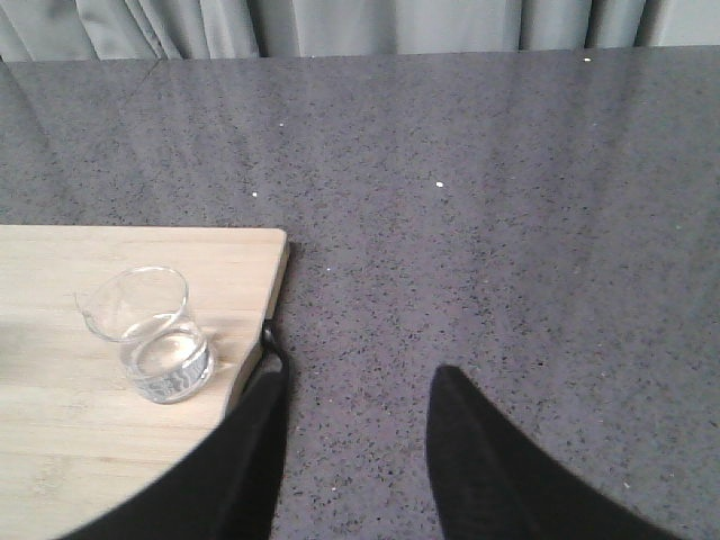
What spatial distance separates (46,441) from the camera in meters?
0.286

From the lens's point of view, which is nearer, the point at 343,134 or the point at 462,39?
the point at 343,134

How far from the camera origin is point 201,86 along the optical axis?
605 millimetres

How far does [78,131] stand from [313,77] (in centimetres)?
24.5

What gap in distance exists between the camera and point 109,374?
1.030 feet

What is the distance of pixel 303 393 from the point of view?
12.46 inches

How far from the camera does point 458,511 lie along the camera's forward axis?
0.313 feet

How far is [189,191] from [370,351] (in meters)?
0.230

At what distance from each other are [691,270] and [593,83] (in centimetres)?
26.0

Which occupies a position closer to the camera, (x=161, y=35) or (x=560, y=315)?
(x=560, y=315)

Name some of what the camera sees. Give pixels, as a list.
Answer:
- beaker (151,334)

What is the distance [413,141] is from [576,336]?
0.791ft

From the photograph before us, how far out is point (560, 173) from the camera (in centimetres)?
44.9

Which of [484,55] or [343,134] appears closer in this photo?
[343,134]

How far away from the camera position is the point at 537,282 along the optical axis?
0.365 m

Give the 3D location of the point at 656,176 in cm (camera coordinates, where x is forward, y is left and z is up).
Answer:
(43.8, -23.1, 6.5)

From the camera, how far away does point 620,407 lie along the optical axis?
29.7cm

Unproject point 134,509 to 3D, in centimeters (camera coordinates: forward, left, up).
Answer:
(6.8, 2.8, -3.0)
